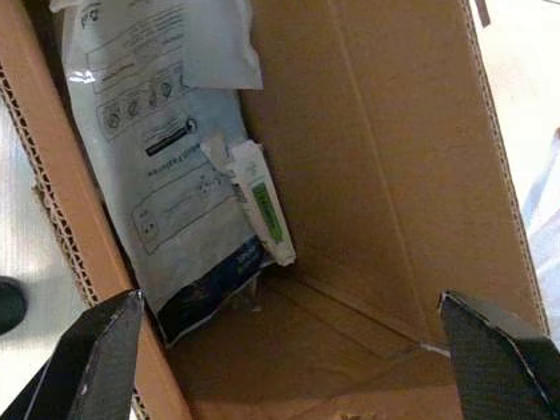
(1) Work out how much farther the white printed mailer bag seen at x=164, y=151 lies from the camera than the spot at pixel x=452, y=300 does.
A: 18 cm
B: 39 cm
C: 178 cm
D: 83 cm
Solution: B
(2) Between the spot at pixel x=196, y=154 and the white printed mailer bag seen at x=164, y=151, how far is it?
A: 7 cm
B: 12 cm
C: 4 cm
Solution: C
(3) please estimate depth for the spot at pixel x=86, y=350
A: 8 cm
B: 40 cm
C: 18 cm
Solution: A
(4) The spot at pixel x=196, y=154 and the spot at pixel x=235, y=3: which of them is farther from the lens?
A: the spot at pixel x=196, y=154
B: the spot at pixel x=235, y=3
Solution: A
